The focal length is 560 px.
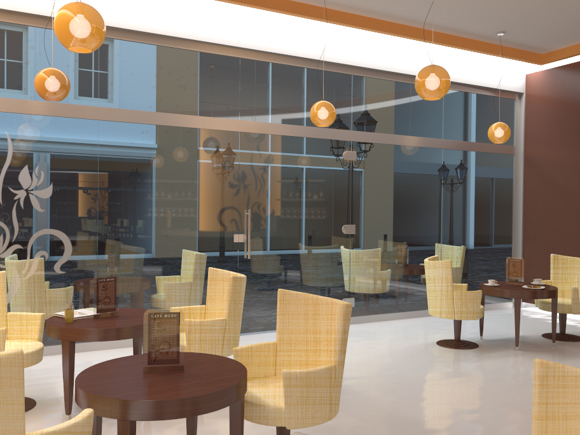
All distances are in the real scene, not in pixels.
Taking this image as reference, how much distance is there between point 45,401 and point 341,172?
4539 millimetres

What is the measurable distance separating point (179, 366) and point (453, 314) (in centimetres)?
405

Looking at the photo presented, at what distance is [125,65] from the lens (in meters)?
6.26

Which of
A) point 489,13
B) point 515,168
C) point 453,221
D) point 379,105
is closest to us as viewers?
point 489,13

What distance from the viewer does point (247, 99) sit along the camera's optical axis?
693 cm

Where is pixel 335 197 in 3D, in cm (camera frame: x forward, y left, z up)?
(755, -61, 27)

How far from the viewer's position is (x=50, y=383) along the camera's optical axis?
4.98m

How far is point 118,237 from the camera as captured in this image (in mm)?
6248

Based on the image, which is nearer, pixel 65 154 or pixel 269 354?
pixel 269 354

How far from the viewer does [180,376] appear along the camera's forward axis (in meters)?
2.90

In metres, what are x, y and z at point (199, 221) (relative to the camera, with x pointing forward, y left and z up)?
(6.68, 1.07, -0.05)

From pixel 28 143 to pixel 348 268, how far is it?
13.8 ft

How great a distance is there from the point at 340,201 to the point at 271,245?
1171 millimetres

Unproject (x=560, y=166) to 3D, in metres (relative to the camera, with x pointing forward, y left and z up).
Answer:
(8.52, -4.12, 0.78)

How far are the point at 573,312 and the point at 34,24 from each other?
6783mm

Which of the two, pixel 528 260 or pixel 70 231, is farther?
pixel 528 260

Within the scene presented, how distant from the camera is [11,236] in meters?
5.76

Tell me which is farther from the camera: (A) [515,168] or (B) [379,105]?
(A) [515,168]

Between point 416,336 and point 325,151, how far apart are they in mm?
2647

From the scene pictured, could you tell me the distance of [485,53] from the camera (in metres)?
8.11

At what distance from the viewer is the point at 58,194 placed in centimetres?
596

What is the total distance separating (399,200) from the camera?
8.05 m

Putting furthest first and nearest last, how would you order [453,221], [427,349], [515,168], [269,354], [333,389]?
[515,168] > [453,221] > [427,349] > [269,354] > [333,389]
